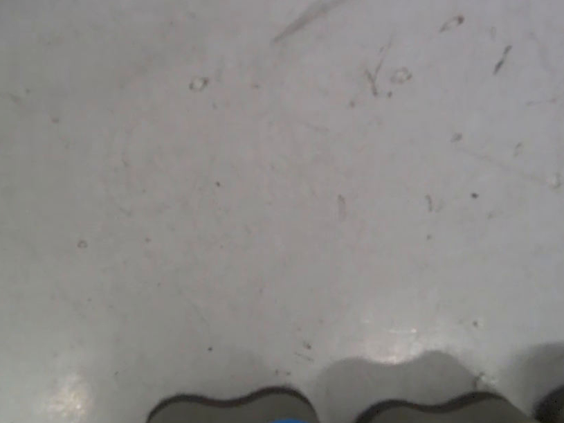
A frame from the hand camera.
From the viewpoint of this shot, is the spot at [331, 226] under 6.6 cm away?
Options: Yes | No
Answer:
No
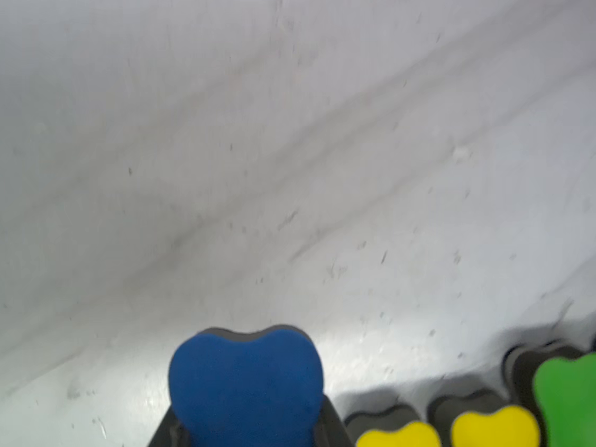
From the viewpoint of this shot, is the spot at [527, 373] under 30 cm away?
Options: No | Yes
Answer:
Yes
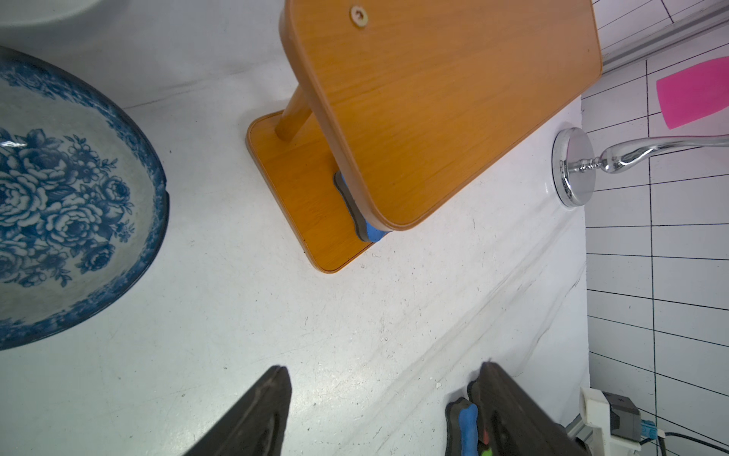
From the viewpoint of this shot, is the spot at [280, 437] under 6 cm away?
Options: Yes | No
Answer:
No
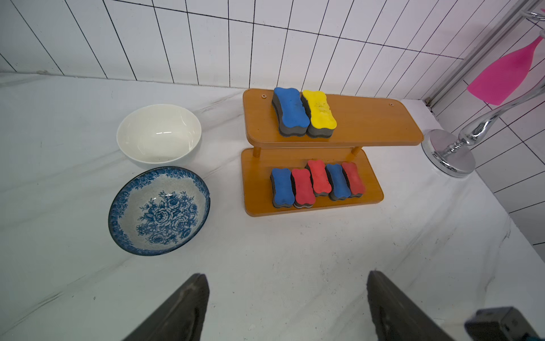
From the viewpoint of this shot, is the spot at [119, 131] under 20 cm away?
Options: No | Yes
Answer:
No
